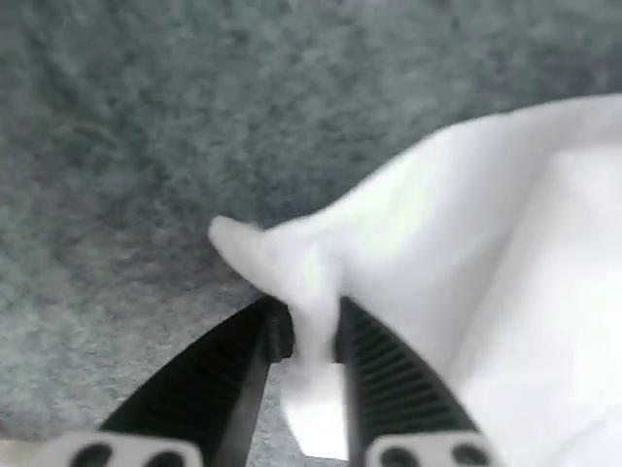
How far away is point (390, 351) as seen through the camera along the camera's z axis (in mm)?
106

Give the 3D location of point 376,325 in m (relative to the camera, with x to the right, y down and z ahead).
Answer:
(0.015, 0.024, 0.115)

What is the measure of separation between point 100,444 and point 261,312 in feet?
0.170

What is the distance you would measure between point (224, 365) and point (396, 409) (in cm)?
3.8

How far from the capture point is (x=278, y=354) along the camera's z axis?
4.90 inches

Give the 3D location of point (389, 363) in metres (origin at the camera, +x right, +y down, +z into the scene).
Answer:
(0.016, 0.030, 0.102)

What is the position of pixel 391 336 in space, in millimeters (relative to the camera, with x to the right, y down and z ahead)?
(18, 26, 111)

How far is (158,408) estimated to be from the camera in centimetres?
8.6

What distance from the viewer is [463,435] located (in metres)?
0.080

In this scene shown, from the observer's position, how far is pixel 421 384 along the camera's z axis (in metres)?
0.095

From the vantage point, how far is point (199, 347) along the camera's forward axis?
10.3 centimetres

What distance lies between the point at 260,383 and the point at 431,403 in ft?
0.141

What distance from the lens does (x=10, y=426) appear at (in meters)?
0.193

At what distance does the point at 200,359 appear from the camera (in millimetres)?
100

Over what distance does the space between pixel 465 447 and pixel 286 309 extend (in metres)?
0.060

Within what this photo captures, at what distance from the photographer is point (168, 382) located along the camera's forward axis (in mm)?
92
